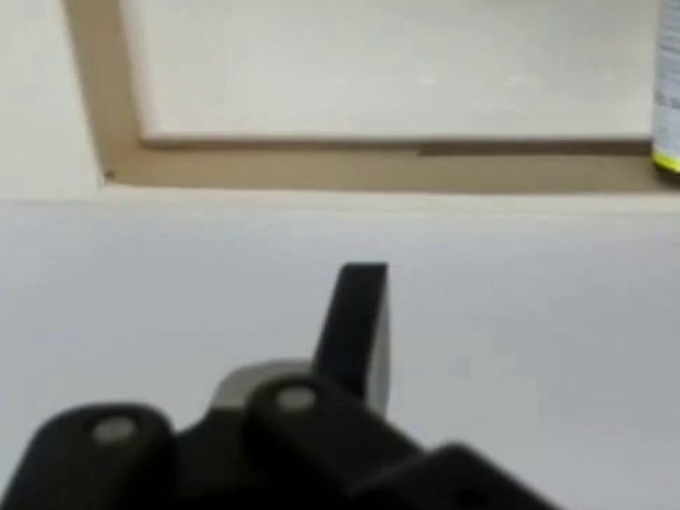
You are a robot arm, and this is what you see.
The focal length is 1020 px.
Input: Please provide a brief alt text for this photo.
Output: Black gripper before a pale surface and tan-edged recess
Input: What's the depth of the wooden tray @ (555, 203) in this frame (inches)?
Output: approx. 10.2 inches
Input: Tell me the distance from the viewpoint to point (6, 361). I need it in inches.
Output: approx. 14.2 inches
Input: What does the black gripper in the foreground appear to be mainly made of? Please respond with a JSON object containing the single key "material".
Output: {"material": "plastic"}
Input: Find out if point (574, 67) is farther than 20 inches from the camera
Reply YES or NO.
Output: NO
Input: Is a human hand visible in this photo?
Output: No, none is visible.
